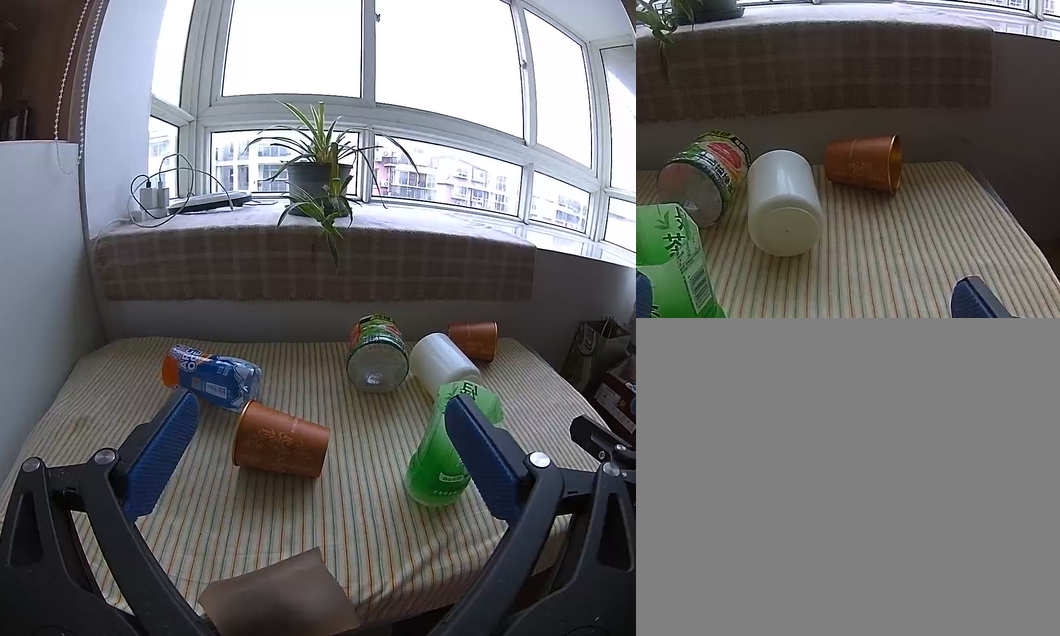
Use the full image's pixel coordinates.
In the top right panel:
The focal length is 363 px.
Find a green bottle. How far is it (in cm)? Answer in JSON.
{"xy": [672, 303], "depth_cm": 18.8}
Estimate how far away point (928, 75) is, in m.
0.495
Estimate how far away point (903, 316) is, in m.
0.270
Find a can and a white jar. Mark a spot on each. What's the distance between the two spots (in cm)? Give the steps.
Can: at (704, 180), depth ≈ 35.7 cm
White jar: at (783, 210), depth ≈ 31.3 cm
Gap across the image ≈ 8.5 cm
Depth gap = 35.7 - 31.3 = 4.4 cm
Distance = √(gap across the image² + depth gap²) = √(8.5² + 4.4²) = 9.6 cm
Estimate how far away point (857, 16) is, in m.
0.498
